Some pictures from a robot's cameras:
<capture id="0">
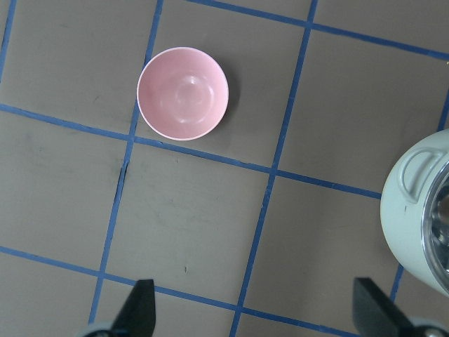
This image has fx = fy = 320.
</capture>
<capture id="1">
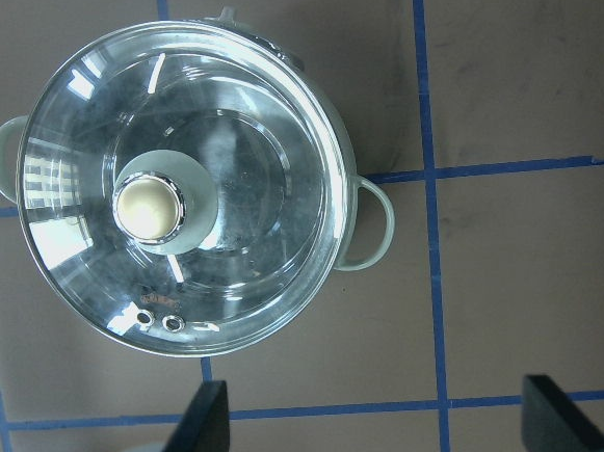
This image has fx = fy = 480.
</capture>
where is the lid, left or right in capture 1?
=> Left.
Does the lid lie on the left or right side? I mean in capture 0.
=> Right.
